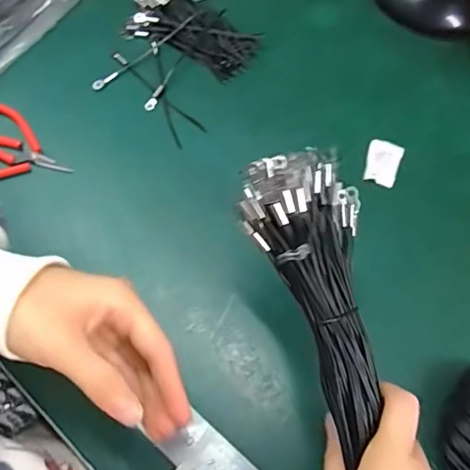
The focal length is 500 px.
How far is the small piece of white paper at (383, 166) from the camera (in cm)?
41.9
